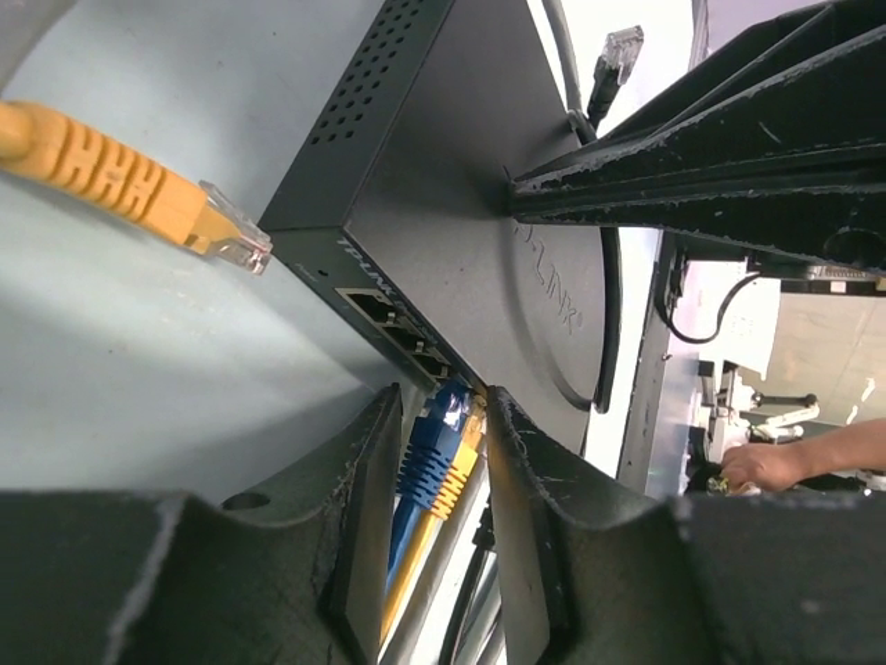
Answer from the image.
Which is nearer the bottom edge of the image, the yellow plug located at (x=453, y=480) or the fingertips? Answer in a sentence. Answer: The yellow plug located at (x=453, y=480) is nearer the bottom of the image than the fingertips.
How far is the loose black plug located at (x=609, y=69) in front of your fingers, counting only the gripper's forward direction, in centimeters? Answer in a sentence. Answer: The loose black plug located at (x=609, y=69) lies ahead of the gripper tips, along the gripper axis, by 11 centimeters.
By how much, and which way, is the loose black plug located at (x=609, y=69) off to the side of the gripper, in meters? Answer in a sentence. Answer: The off-center distance of the loose black plug located at (x=609, y=69) from the gripper centerline is 0.06 meters to the right.
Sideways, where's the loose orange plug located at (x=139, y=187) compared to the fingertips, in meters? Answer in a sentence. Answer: To line the gripper up with the loose orange plug located at (x=139, y=187), it needs to move 0.04 meters to the left.
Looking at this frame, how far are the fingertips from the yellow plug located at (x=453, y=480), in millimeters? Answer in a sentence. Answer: The straight-line distance between the gripper tips and the yellow plug located at (x=453, y=480) is 27 millimeters.
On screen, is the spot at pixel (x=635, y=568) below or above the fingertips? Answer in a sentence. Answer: The spot at pixel (x=635, y=568) appears below the fingertips in the photo.
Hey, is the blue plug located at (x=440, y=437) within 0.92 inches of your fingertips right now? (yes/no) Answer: Yes
